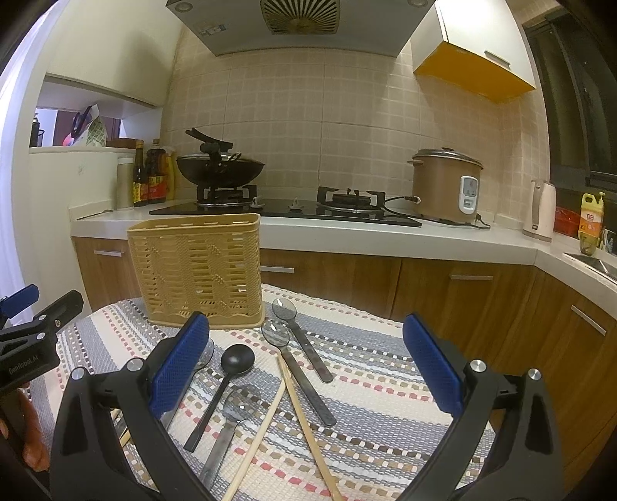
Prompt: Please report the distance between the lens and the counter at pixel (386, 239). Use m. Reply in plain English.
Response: Roughly 0.45 meters.

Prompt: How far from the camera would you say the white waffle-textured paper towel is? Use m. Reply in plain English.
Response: I can't see the white waffle-textured paper towel here.

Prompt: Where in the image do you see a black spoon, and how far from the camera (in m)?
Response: (226, 380), 0.21 meters

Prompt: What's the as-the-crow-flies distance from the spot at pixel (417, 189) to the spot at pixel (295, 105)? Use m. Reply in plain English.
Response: Best guess: 0.63 meters.

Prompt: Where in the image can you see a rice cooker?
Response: (445, 185)

